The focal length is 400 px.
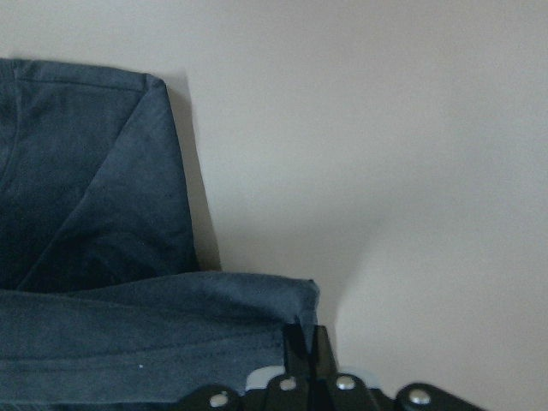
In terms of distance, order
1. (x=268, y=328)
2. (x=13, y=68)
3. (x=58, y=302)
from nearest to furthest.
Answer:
1. (x=268, y=328)
2. (x=58, y=302)
3. (x=13, y=68)

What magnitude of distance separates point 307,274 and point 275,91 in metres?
0.129

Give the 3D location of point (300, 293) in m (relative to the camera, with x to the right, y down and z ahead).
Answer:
(0.011, 0.039, 0.172)

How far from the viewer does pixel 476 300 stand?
0.813ft

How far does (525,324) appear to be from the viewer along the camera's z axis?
0.243 metres

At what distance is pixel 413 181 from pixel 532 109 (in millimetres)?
83

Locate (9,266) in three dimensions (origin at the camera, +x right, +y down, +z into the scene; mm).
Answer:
(-199, 47, 296)

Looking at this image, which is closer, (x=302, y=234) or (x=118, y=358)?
(x=118, y=358)

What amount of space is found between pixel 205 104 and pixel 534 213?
22.7 cm

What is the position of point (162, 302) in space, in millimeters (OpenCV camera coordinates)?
(-64, 56, 224)

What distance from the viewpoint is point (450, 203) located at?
25.2 cm

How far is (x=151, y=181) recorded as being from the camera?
0.289 m

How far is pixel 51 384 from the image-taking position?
192mm

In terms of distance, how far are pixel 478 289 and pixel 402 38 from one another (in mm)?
170

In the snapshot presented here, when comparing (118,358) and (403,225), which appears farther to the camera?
(403,225)

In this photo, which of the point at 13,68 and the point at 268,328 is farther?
the point at 13,68

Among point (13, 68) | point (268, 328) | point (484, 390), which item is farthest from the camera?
point (13, 68)

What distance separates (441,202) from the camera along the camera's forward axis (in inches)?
9.96

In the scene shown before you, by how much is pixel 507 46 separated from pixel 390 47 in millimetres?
71

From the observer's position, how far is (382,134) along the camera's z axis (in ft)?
0.862

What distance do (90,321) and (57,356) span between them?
21 millimetres

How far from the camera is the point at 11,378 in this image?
0.623 ft

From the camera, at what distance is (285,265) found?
0.272 m
